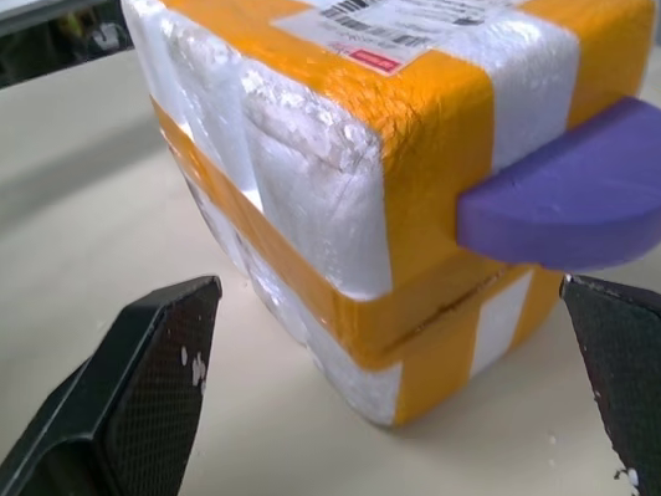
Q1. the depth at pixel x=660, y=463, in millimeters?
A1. Roughly 71 millimeters from the viewpoint.

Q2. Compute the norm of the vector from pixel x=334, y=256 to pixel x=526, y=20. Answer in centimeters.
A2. approx 10 centimeters

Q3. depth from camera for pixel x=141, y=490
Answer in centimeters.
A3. That's 6 centimeters.

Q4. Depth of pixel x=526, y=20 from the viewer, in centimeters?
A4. It's roughly 16 centimeters from the lens.

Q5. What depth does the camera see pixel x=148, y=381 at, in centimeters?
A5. Approximately 7 centimeters.

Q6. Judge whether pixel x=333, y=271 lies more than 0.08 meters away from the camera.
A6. yes

